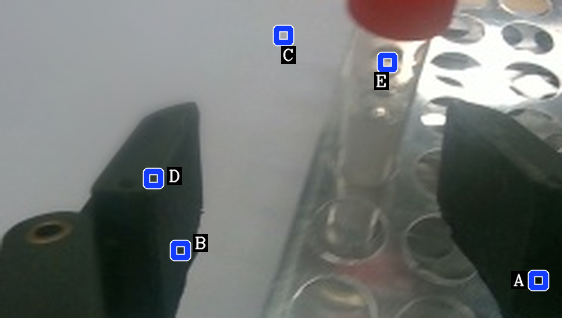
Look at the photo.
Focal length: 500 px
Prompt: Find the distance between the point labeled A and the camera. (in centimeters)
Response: 7.5 cm

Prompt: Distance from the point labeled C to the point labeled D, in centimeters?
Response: 23.9 cm

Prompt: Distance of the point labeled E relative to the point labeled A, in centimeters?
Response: 4.9 cm

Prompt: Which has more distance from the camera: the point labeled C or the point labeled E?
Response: the point labeled C

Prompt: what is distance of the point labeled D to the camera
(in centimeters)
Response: 7.4 cm

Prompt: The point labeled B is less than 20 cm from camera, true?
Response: yes

